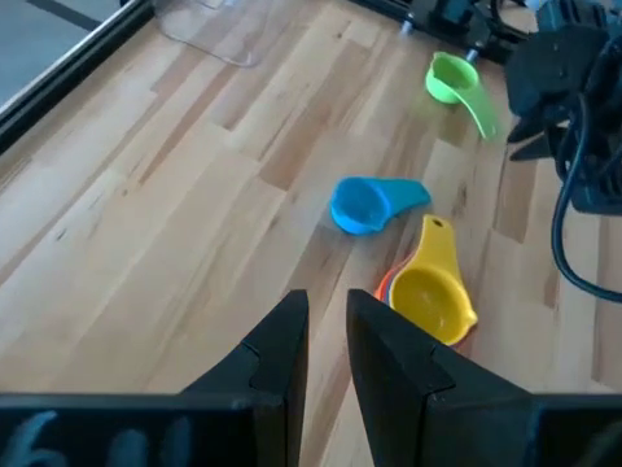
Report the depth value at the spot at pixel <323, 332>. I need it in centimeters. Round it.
The camera is 39 centimeters from the spot at pixel <323, 332>.
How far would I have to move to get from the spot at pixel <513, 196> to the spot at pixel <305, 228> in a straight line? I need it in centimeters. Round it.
Roughly 27 centimeters.
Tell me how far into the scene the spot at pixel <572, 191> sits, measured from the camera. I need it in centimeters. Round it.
About 31 centimeters from the camera.
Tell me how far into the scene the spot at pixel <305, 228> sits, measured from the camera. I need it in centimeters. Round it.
That's 44 centimeters.
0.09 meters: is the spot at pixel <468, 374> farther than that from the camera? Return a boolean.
false
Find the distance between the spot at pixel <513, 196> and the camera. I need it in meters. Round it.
Somewhere near 0.52 meters.
